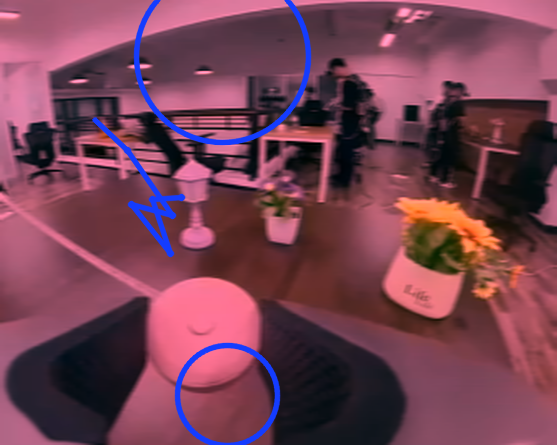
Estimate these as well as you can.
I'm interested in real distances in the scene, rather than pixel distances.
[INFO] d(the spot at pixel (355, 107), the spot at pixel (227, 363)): 3.3 meters
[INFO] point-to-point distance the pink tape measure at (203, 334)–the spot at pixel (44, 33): 6.2 meters
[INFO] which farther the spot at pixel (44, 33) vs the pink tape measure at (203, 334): The spot at pixel (44, 33)
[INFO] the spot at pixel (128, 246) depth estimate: 0.5 meters
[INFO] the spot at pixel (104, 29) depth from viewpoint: 2.4 meters
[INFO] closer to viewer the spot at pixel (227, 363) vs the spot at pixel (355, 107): The spot at pixel (227, 363)
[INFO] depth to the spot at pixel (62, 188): 2.6 meters
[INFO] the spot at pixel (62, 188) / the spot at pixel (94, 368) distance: 4.0 meters
